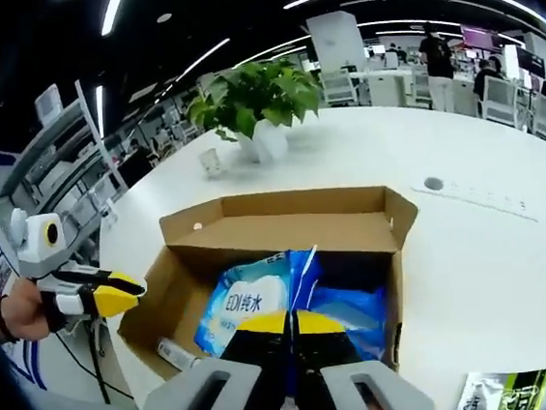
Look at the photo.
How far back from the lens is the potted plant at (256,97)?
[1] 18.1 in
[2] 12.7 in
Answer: [1] 18.1 in
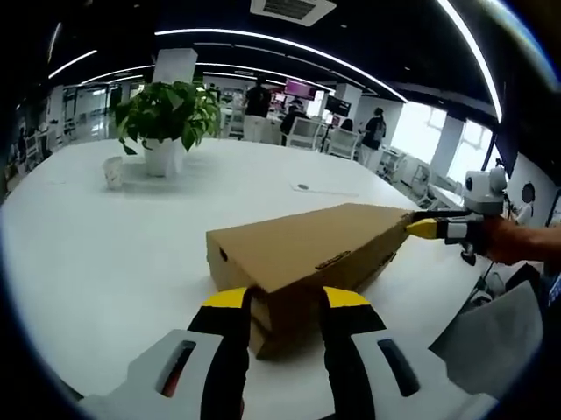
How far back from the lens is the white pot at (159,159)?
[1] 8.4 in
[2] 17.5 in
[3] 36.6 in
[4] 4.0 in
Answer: [2] 17.5 in
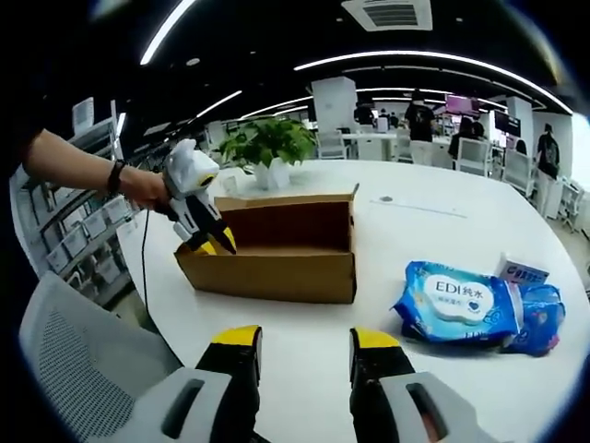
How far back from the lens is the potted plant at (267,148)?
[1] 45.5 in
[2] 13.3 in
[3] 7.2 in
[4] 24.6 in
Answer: [4] 24.6 in
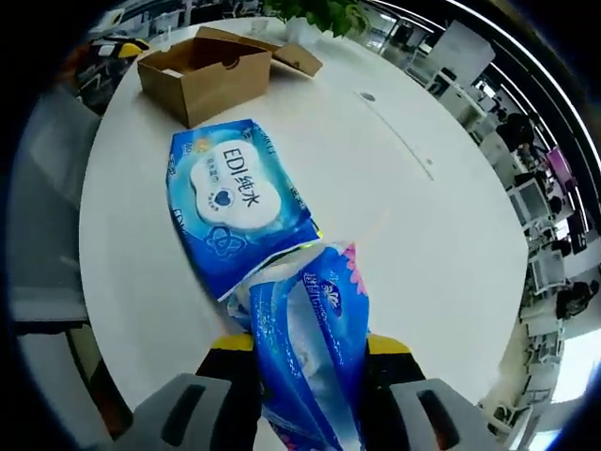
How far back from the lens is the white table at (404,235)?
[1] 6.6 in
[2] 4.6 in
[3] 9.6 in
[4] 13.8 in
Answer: [3] 9.6 in
